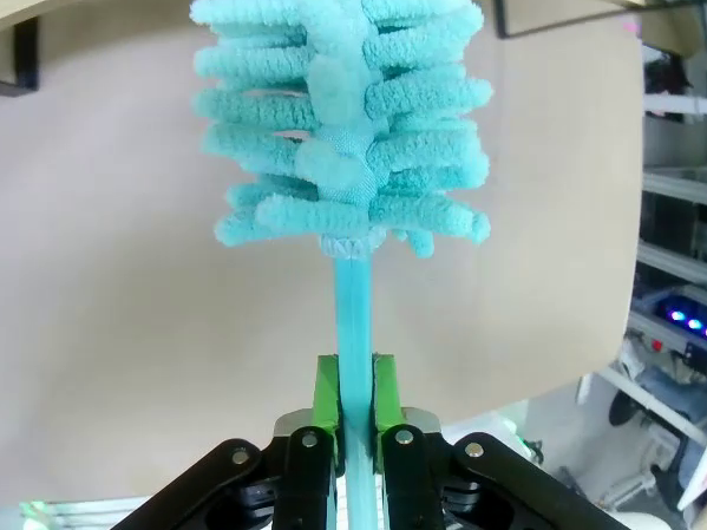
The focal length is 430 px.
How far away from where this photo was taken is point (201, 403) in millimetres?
360

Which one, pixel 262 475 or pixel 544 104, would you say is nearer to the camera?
pixel 262 475

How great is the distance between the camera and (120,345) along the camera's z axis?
0.32m

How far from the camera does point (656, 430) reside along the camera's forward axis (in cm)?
199.7

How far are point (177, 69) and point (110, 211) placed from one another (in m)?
0.12

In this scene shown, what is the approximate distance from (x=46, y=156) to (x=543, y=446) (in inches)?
87.07

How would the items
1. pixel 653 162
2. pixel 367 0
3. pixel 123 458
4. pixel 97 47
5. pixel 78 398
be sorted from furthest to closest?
1. pixel 653 162
2. pixel 123 458
3. pixel 78 398
4. pixel 97 47
5. pixel 367 0

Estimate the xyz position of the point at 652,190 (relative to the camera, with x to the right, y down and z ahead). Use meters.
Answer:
(1.068, -0.273, 1.259)

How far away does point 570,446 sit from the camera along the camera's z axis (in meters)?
1.93

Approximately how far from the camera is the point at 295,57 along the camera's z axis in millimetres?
89

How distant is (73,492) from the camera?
34.8 cm

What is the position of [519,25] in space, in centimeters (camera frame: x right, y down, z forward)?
(15.4, -22.5, 33.6)

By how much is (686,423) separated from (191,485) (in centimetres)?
178.4

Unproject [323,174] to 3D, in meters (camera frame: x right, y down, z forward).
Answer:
(-0.007, -0.020, 0.093)

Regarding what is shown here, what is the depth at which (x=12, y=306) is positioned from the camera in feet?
0.94

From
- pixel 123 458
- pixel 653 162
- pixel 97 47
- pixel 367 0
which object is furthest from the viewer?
pixel 653 162

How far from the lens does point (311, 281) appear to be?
35.5 centimetres

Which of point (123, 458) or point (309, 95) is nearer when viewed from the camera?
point (309, 95)

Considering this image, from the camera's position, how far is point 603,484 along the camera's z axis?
222.0cm

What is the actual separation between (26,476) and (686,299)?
240.8 cm

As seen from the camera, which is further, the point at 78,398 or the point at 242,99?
the point at 78,398

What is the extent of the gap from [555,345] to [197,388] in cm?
39.0
